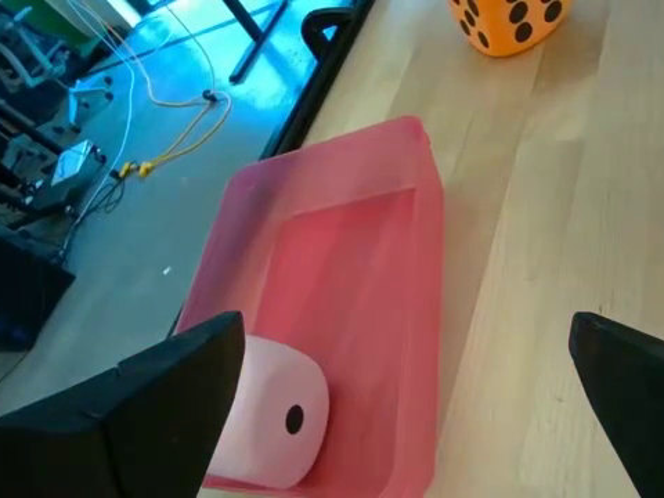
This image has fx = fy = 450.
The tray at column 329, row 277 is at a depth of 15 inches.
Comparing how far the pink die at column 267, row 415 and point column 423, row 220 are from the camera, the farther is point column 423, row 220.
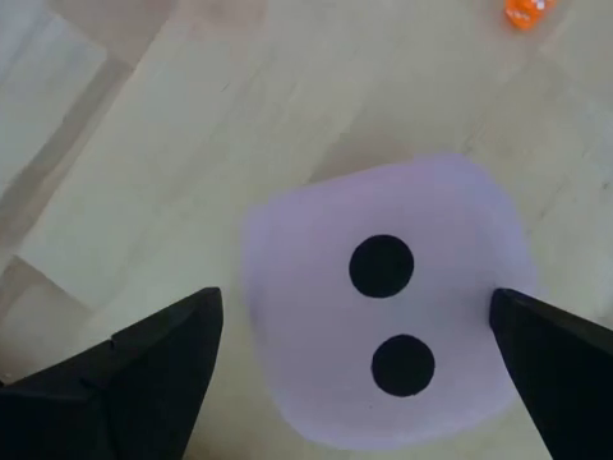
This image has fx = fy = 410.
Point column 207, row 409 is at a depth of 8 inches.
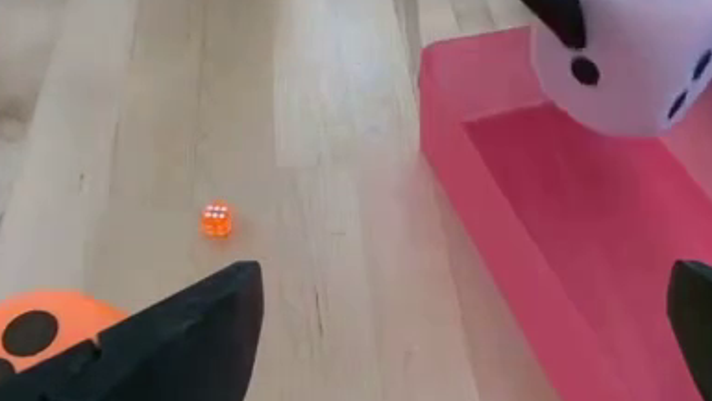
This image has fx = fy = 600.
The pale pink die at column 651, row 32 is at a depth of 10 inches.
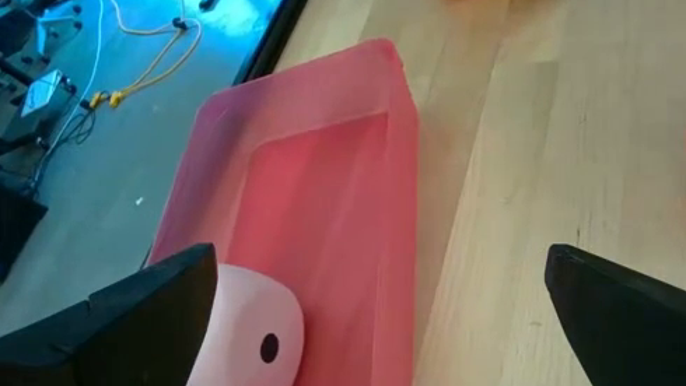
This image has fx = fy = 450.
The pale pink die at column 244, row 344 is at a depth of 10 inches.
